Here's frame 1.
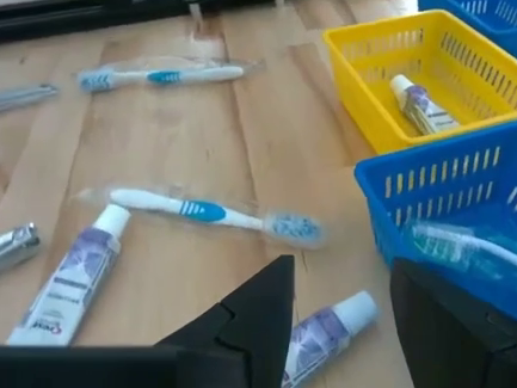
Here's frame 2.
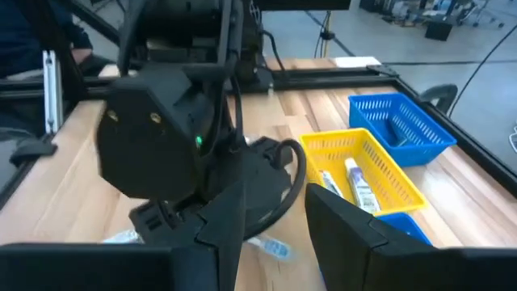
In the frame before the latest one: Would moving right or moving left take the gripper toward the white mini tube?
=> left
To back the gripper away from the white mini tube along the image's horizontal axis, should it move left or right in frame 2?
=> left
